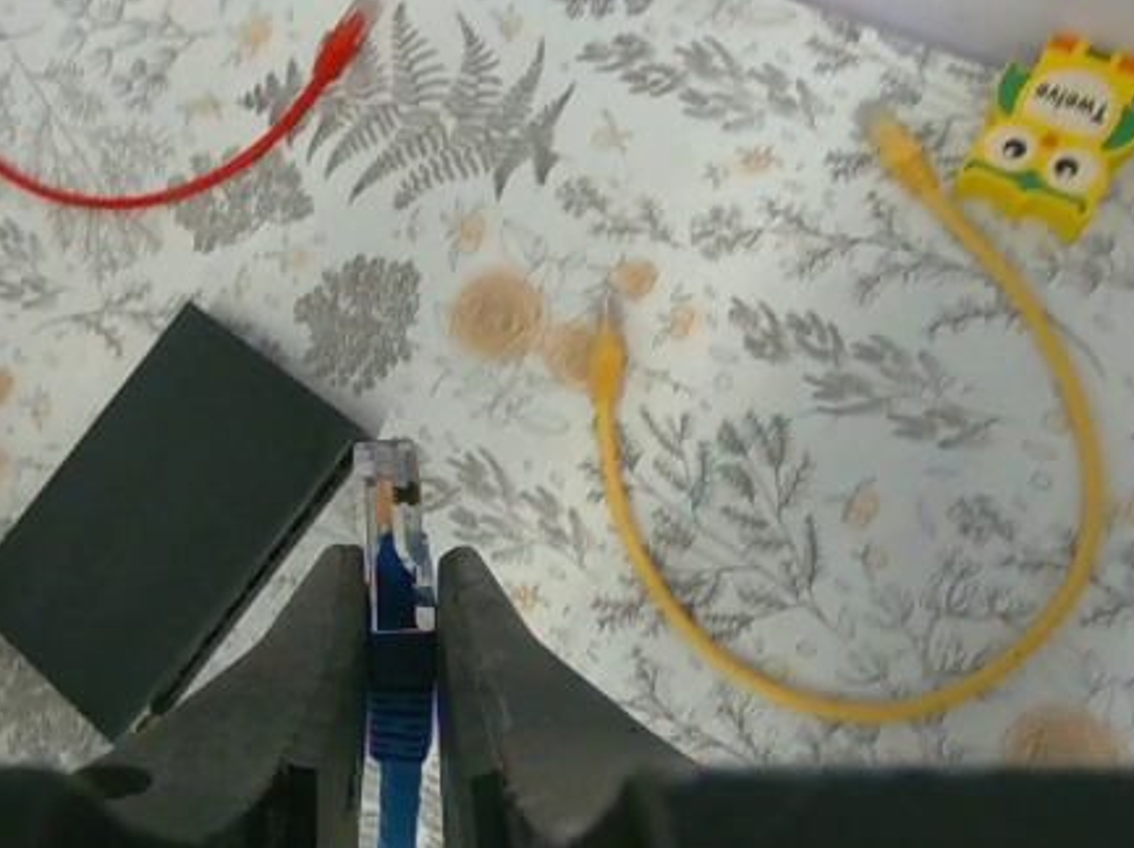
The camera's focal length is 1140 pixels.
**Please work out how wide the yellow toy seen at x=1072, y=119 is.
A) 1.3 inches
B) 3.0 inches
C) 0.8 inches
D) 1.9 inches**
D)

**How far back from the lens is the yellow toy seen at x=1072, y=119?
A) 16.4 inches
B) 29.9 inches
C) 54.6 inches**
A)

